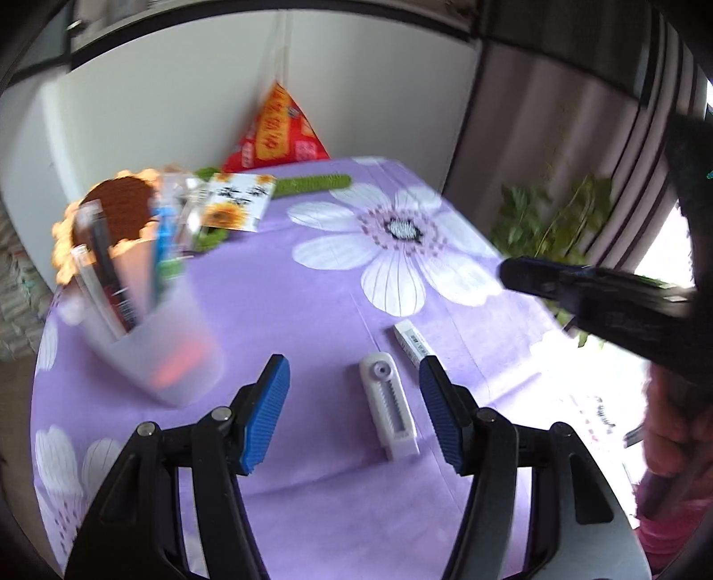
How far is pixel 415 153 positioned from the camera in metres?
0.733

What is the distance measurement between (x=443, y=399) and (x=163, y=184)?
1.174 feet

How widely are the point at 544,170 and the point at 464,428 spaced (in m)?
0.593

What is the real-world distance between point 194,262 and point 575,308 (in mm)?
309

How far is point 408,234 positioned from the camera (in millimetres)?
323

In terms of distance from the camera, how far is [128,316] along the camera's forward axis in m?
0.123

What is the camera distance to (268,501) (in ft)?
0.418

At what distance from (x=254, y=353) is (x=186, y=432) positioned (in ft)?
0.447

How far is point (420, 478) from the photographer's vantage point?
14.9cm

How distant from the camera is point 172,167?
0.255 metres

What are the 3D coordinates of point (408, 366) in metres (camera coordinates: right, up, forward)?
(0.039, -0.059, 0.207)

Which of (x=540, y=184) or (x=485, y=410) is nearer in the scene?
(x=485, y=410)

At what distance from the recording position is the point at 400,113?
0.615 meters

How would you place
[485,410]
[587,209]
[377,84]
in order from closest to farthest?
[485,410], [587,209], [377,84]

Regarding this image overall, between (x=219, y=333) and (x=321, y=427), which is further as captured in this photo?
(x=219, y=333)

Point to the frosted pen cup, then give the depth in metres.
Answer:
(147, 330), 0.102 metres

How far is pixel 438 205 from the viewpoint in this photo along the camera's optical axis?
379mm

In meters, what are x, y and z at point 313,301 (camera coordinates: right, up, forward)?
(-0.039, -0.009, 0.239)

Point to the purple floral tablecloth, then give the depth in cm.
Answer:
(285, 289), 24.4 cm
